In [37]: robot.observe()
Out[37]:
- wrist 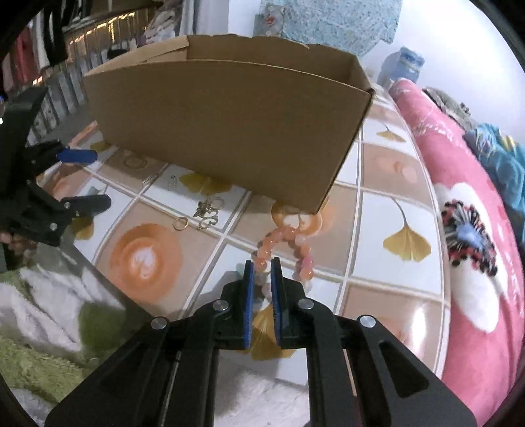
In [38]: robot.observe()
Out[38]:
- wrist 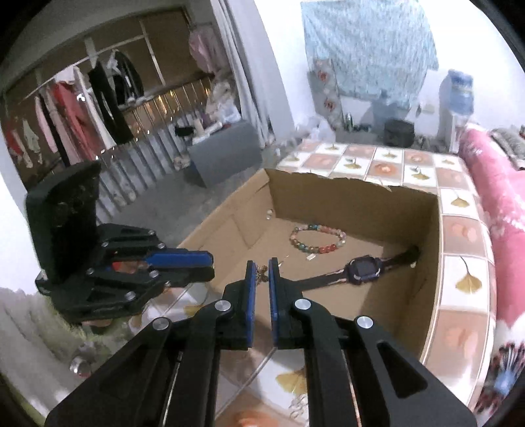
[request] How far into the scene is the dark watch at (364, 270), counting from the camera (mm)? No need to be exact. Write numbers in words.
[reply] two hundred fifty-five millimetres
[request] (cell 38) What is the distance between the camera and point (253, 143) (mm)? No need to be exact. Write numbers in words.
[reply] one thousand six hundred thirty-one millimetres
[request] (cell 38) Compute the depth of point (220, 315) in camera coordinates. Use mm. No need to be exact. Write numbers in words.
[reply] seventy-three millimetres
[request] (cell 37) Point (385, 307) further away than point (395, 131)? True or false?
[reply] false
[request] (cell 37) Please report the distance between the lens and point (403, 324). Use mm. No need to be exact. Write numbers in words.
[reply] one hundred one millimetres
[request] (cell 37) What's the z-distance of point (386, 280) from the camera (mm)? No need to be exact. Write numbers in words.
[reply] one hundred twenty-six millimetres
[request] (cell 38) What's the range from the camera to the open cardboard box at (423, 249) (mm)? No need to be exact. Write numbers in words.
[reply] two hundred fourteen millimetres
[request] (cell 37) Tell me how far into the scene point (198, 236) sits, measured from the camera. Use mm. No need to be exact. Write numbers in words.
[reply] one hundred fifty-three millimetres
